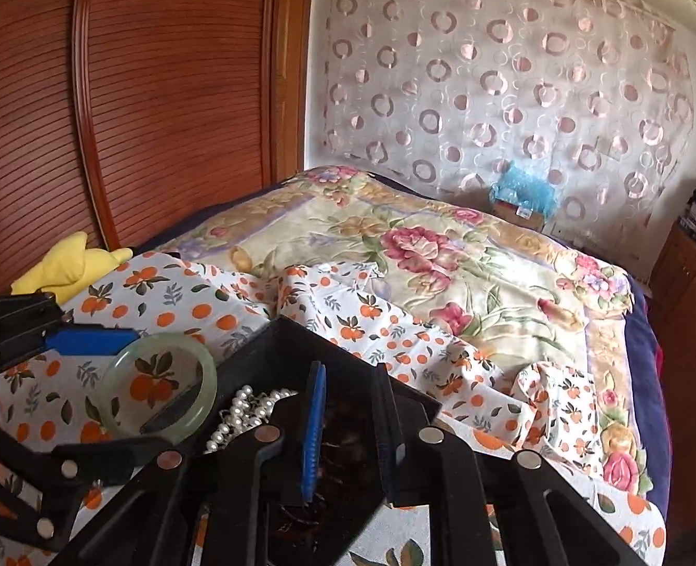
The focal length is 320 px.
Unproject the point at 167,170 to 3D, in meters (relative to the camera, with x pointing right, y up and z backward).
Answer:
(-0.554, 0.351, -0.831)

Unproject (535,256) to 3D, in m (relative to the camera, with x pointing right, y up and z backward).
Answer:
(0.644, 0.096, -0.964)

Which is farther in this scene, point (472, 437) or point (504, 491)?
point (472, 437)

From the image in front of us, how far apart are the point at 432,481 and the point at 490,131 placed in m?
1.879

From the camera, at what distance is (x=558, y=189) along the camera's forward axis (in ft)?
4.822

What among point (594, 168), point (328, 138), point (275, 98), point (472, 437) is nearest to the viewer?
point (472, 437)

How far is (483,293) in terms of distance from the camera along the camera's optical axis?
799 millimetres

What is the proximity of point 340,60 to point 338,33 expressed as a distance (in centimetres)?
19.4

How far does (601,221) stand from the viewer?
1.363 meters

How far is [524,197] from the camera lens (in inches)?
60.01

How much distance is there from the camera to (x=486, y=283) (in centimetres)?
83.7

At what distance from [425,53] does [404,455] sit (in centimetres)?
196.0

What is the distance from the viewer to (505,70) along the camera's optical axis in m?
1.281

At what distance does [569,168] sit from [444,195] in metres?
0.799

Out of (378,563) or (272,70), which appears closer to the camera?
(378,563)

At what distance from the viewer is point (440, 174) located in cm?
180.3

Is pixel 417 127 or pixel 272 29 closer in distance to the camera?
pixel 272 29

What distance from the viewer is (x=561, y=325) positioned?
0.710 meters

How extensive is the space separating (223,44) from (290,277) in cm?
83.4

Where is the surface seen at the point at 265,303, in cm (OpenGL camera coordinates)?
(-17.1, -4.2, -64.8)

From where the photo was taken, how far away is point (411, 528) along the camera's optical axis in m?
0.154

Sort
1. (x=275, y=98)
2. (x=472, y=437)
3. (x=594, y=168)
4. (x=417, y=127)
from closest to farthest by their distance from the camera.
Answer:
(x=472, y=437) < (x=275, y=98) < (x=594, y=168) < (x=417, y=127)

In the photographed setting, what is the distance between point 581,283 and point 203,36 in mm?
1457
